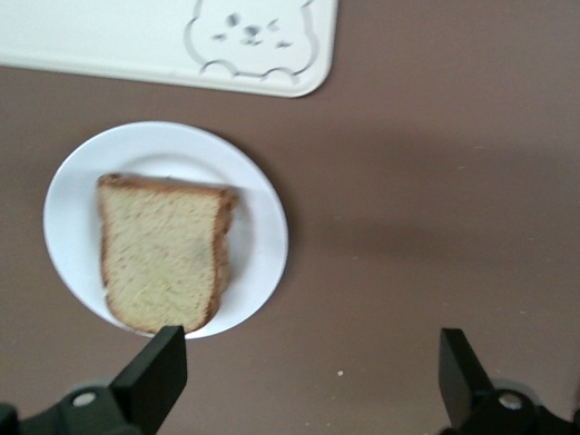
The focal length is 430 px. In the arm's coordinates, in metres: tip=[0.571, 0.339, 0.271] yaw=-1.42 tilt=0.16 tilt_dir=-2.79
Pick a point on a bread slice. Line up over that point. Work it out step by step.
Bread slice: pixel (163, 227)
Where the gripper would land: (322, 167)
Gap right in the image ≈ -0.140 m
Gap up in the image ≈ -0.035 m
Image right, in the arm's axes = (cos(yaw), sin(yaw)) = (cos(-1.42), sin(-1.42)) = (0.150, -0.989)
Image up, in the arm's axes = (-sin(yaw), cos(yaw)) = (0.989, 0.150)
Move = gap right × image right + gap up × image up = -0.140 × (0.150, -0.989) + (-0.035) × (0.989, 0.150) = (-0.056, 0.133) m
New position = tip + move = (0.571, 0.339) + (-0.056, 0.133) = (0.515, 0.472) m
Length of the move = √((-0.056)² + 0.133²) = 0.144 m
Lined up already (within 0.02 m)? 0.144 ≥ 0.02, so no
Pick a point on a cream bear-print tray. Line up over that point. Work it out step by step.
Cream bear-print tray: pixel (220, 1)
Where the gripper would land: (322, 167)
Gap right in the image ≈ -0.085 m
Gap up in the image ≈ 0.154 m
Image right, in the arm's axes = (cos(yaw), sin(yaw)) = (cos(-1.42), sin(-1.42)) = (0.150, -0.989)
Image up, in the arm's axes = (-sin(yaw), cos(yaw)) = (0.989, 0.150)
Move = gap right × image right + gap up × image up = -0.085 × (0.150, -0.989) + 0.154 × (0.989, 0.150) = (0.140, 0.107) m
New position = tip + move = (0.571, 0.339) + (0.140, 0.107) = (0.711, 0.446) m
Length of the move = √(0.140² + 0.107²) = 0.176 m
Lined up already (within 0.02 m)? 0.176 ≥ 0.02, so no
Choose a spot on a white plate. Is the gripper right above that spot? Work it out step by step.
White plate: pixel (150, 147)
Where the gripper would land: (322, 167)
Gap right in the image ≈ -0.156 m
Gap up in the image ≈ 0.029 m
Image right, in the arm's axes = (cos(yaw), sin(yaw)) = (cos(-1.42), sin(-1.42)) = (0.150, -0.989)
Image up, in the arm's axes = (-sin(yaw), cos(yaw)) = (0.989, 0.150)
Move = gap right × image right + gap up × image up = -0.156 × (0.150, -0.989) + 0.029 × (0.989, 0.150) = (0.005, 0.159) m
New position = tip + move = (0.571, 0.339) + (0.005, 0.159) = (0.576, 0.498) m
Length of the move = √(0.005² + 0.159²) = 0.159 m
Lined up (within 0.02 m)? 0.159 ≥ 0.02, so no
